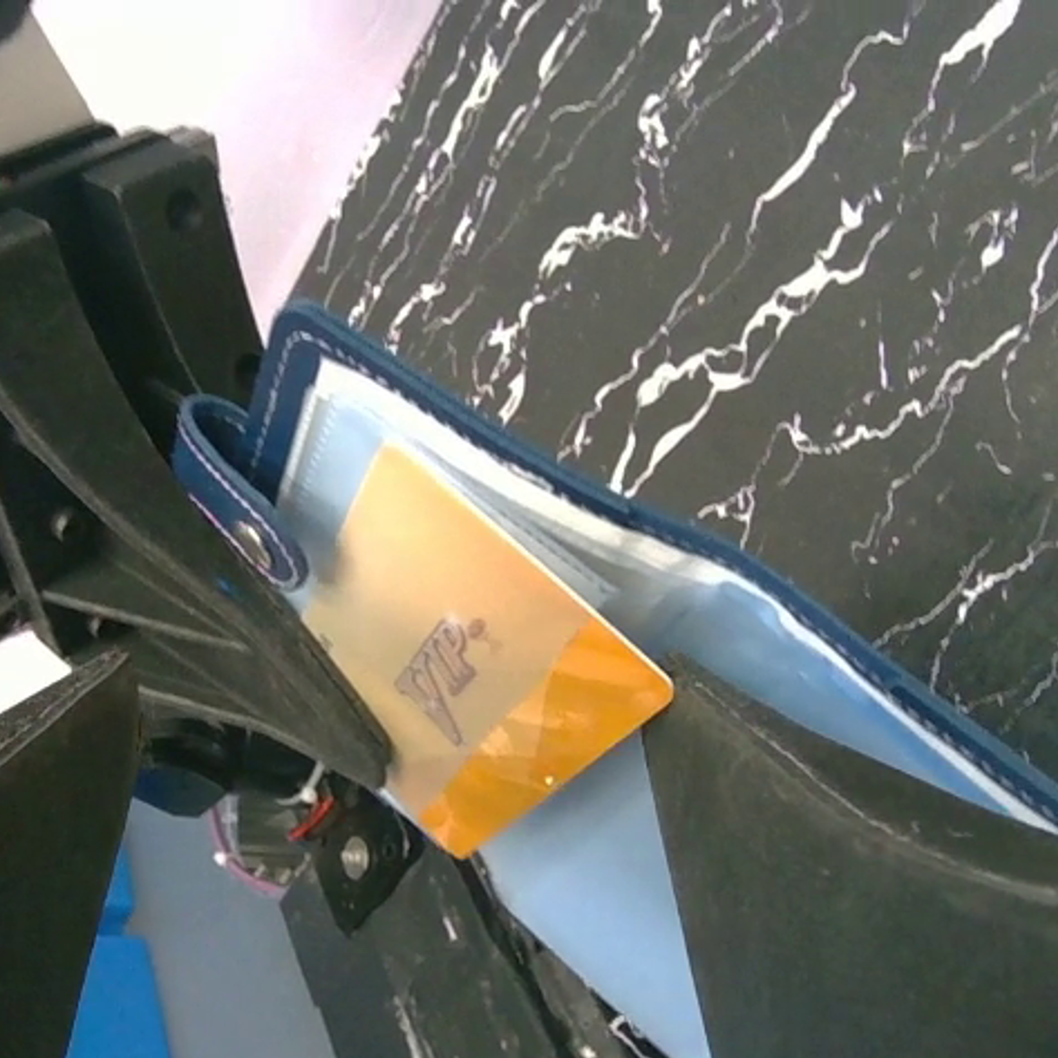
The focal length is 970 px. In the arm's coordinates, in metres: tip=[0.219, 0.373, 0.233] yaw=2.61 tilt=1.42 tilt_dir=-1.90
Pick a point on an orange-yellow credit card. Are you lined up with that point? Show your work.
Orange-yellow credit card: pixel (504, 672)
Spot straight below the gripper: (979, 812)
Offset right in the picture: about 0.011 m (measured parallel to the ground, though from here the point appears left of the landing spot)
Offset up in the picture: about 0.001 m
Picture right, in the arm's axes = (cos(yaw), sin(yaw)) = (cos(2.61), sin(2.61)) = (-0.862, 0.507)
Picture up, in the arm's axes = (-sin(yaw), cos(yaw)) = (-0.507, -0.862)
Move = offset right * picture right + offset up * picture up = 0.011 * (-0.862, 0.507) + 0.001 * (-0.507, -0.862) = (-0.010, 0.005) m
Goal = tip + move = (0.219, 0.373) + (-0.010, 0.005) = (0.209, 0.378) m
Length of the move = sqrt((-0.010)^2 + 0.005^2) = 0.011 m
Lined up (within 0.02 m)? 0.011 < 0.02, so yes
